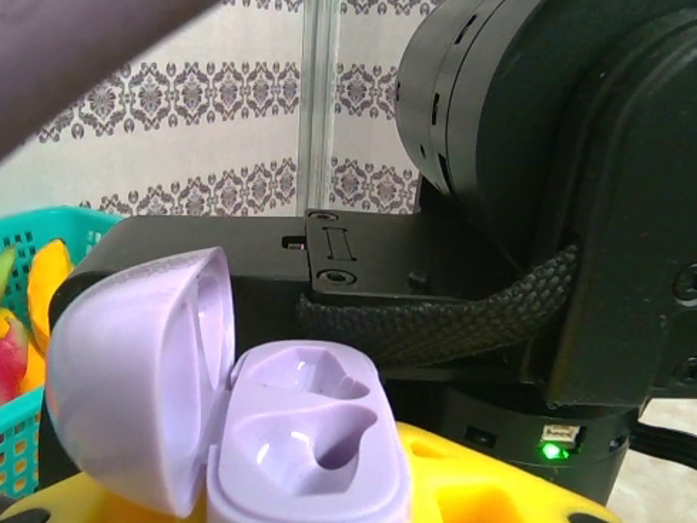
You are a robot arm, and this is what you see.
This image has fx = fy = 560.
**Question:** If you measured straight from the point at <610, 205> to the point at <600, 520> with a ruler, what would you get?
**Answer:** 3.9 centimetres

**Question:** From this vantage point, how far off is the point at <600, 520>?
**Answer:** 6.5 centimetres

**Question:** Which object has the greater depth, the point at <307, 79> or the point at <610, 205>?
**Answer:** the point at <307, 79>

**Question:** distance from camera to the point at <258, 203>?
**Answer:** 77.6 centimetres

